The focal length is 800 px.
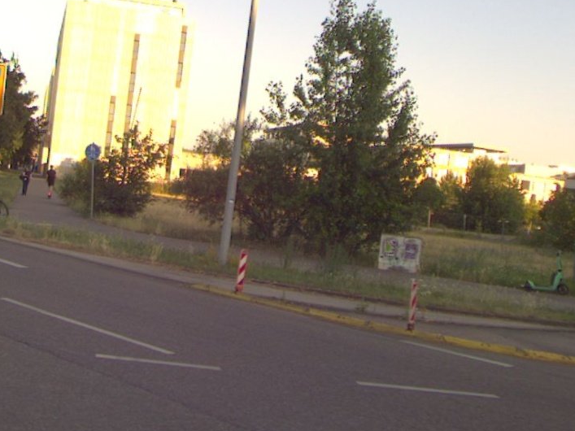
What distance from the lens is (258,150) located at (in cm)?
2516

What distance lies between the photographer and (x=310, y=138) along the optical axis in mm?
23992

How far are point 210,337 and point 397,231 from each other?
15226 millimetres

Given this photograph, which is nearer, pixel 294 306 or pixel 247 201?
pixel 294 306

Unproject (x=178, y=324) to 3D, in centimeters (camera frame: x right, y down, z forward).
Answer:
(-133, 127, 961)

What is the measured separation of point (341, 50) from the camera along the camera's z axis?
78.6ft

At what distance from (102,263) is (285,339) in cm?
661

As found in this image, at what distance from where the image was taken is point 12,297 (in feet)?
32.2

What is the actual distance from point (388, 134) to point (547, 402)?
1805 centimetres

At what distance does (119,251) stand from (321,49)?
10692mm

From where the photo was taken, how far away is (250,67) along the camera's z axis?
16896mm

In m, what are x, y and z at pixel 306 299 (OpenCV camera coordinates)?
(0.29, 1.41, 14.31)

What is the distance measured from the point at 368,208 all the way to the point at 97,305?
48.1ft

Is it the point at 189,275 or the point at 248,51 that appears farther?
the point at 248,51

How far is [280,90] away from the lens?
969 inches

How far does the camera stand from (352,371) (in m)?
8.37

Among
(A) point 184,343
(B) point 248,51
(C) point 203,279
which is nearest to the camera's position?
(A) point 184,343

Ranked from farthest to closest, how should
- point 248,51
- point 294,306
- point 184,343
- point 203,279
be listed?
point 248,51
point 203,279
point 294,306
point 184,343

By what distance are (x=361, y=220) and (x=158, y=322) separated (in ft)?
50.3

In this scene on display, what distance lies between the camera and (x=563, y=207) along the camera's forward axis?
178 feet

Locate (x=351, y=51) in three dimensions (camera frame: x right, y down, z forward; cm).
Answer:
(184, -471, 2441)

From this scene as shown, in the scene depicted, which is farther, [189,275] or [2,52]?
[2,52]

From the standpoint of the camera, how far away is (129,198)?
3010 cm
